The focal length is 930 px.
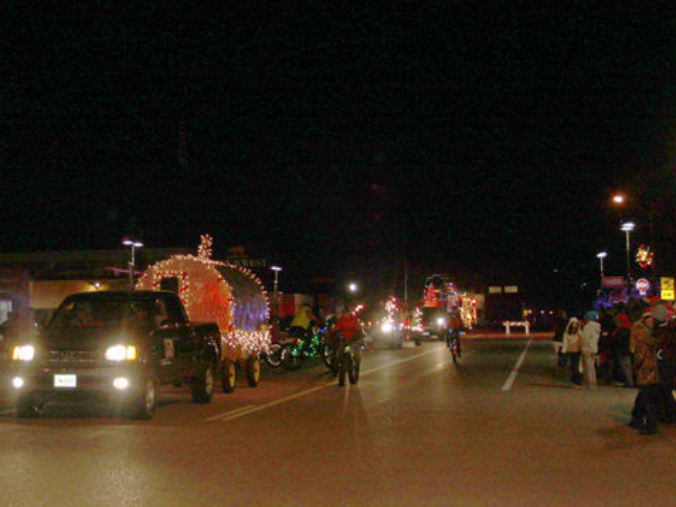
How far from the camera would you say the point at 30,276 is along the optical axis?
187ft

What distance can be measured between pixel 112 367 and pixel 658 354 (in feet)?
25.8

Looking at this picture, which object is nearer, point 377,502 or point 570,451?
point 377,502

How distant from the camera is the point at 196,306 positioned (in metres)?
22.2

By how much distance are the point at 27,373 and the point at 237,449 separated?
14.4 feet

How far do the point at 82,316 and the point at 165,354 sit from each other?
166 centimetres

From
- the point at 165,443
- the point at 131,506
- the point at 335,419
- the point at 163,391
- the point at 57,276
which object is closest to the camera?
the point at 131,506

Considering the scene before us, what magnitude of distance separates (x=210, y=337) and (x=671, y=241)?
30.3 metres

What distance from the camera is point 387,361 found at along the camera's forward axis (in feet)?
107

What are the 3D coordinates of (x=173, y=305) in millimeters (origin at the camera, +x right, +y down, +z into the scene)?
(-2865, 902, 16303)

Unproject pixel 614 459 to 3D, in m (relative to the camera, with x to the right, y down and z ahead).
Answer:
(3.10, 2.32, 10.47)

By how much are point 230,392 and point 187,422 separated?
5332 mm

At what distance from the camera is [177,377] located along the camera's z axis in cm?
1568

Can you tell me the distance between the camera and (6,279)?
50637mm

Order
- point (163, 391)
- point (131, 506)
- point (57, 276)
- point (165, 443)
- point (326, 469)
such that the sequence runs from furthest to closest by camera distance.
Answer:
1. point (57, 276)
2. point (163, 391)
3. point (165, 443)
4. point (326, 469)
5. point (131, 506)

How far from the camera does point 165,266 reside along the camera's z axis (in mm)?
22407

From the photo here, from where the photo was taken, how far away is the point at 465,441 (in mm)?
11886

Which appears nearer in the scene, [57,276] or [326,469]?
[326,469]

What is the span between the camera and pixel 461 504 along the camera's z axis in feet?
26.2

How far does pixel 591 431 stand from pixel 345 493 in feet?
18.6

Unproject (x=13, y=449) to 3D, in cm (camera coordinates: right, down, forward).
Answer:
(-384, 232, 1108)

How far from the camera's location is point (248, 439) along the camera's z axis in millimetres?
12048

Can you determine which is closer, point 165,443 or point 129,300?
point 165,443
